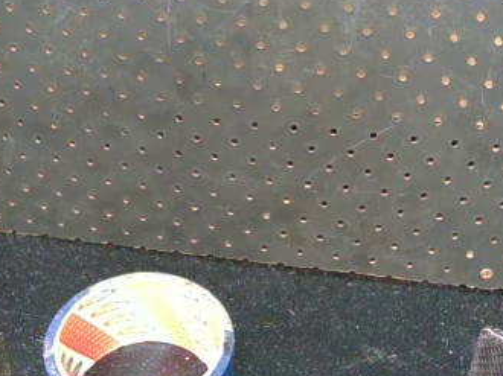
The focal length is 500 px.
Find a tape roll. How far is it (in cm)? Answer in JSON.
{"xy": [145, 309], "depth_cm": 28.2}
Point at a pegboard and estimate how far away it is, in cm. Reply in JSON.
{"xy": [409, 98], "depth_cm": 31.4}
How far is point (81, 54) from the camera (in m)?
0.339
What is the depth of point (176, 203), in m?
0.368
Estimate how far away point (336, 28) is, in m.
0.306
